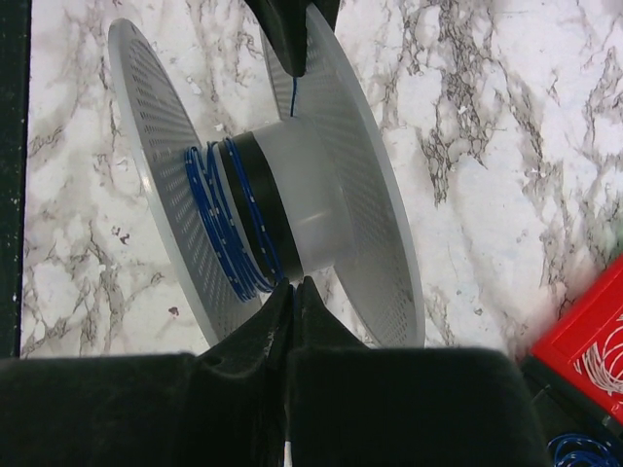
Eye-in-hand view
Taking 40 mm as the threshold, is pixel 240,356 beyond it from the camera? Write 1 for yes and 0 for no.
1
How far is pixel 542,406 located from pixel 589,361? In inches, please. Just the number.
2.3
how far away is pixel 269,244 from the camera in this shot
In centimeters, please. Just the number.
16.6
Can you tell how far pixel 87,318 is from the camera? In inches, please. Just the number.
13.6
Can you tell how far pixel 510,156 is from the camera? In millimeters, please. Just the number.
349
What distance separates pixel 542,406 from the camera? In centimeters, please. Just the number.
34.1
